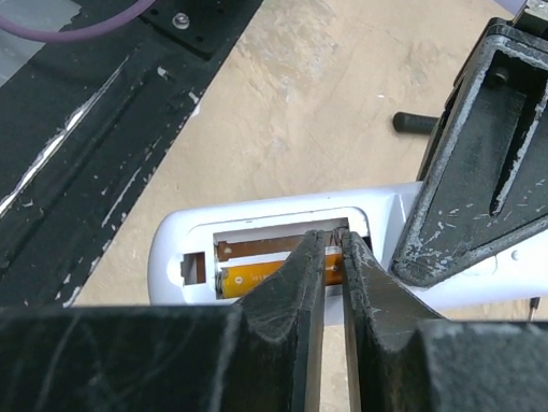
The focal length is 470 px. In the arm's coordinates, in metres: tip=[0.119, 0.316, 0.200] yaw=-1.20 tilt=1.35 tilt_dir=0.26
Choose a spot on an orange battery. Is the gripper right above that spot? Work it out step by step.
Orange battery: at (241, 278)
Spot straight below the gripper: (201, 332)
Offset right in the picture ≈ -0.024 m, after correcting for the viewing angle (in raw pixels, the point is right of the landing spot)
Offset up in the picture ≈ -0.010 m, after correcting for the viewing angle (in raw pixels, the point is above the landing spot)
Picture right, in the arm's axes = (cos(yaw), sin(yaw)) = (cos(-1.20), sin(-1.20)) = (0.362, -0.932)
Picture up, in the arm's axes = (-sin(yaw), cos(yaw)) = (0.932, 0.362)
Move = offset right × picture right + offset up × picture up = -0.024 × (0.362, -0.932) + (-0.010) × (0.932, 0.362) = (-0.018, 0.019) m
New position = tip + move = (0.119, 0.316) + (-0.018, 0.019) = (0.101, 0.335) m
Length of the move = √((-0.018)² + 0.019²) = 0.026 m
Lined up (within 0.02 m)? 0.026 ≥ 0.02, so no
